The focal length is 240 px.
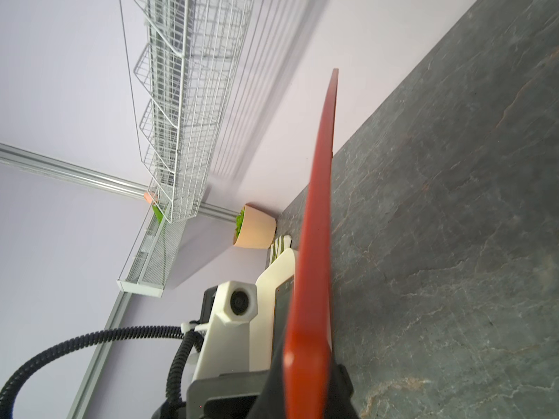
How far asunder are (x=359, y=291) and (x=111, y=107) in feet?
2.081

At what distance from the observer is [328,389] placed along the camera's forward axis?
6.4cm

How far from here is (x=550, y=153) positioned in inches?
6.92

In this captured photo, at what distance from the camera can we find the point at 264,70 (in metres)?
0.433

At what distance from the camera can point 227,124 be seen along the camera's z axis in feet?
1.803

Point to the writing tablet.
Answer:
[322,217]

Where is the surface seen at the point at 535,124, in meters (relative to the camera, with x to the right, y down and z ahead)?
(0.233, -0.072, 0.190)

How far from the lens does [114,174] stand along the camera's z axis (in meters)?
0.762

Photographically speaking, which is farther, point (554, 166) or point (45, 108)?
point (45, 108)

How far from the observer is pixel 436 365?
0.225m

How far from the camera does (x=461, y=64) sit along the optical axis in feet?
0.907

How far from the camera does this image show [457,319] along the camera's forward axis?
0.217m

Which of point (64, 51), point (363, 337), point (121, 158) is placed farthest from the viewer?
point (121, 158)

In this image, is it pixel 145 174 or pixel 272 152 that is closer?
pixel 272 152

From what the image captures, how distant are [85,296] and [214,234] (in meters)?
0.357

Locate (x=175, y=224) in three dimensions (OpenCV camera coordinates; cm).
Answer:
(-28.3, 3.8, 68.6)

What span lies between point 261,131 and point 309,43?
0.210 meters

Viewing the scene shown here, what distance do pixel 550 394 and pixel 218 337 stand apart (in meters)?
0.237
